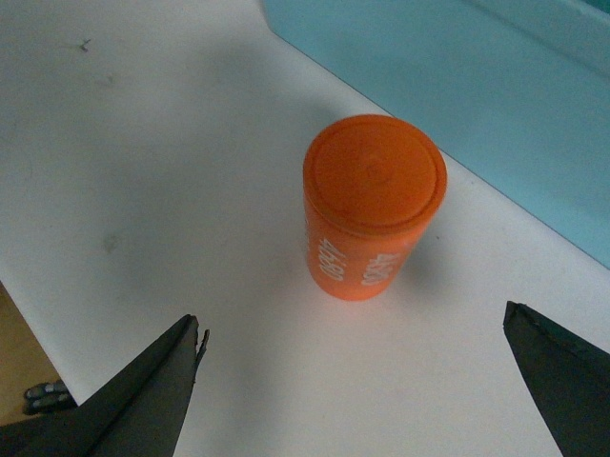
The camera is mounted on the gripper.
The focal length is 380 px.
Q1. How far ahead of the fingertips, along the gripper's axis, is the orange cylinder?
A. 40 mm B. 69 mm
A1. A. 40 mm

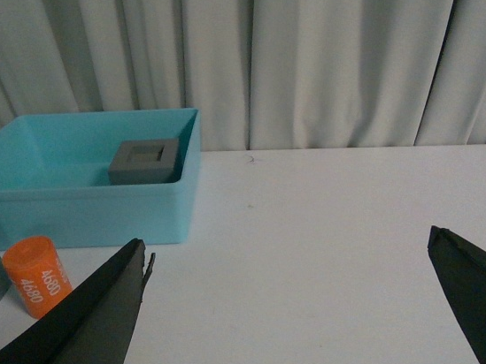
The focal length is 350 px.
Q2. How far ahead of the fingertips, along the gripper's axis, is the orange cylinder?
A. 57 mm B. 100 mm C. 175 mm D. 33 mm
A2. C. 175 mm

